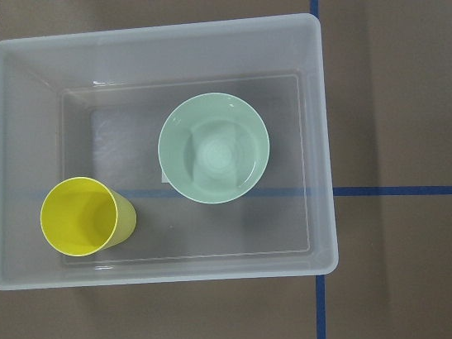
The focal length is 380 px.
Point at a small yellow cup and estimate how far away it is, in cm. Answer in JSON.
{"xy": [87, 218], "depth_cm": 43.4}
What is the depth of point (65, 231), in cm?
40.0
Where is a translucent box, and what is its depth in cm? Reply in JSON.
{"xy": [82, 102], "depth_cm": 46.9}
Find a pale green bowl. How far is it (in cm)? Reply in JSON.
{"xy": [214, 145], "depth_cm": 45.4}
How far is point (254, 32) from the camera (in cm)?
37.8
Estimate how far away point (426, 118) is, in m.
0.45
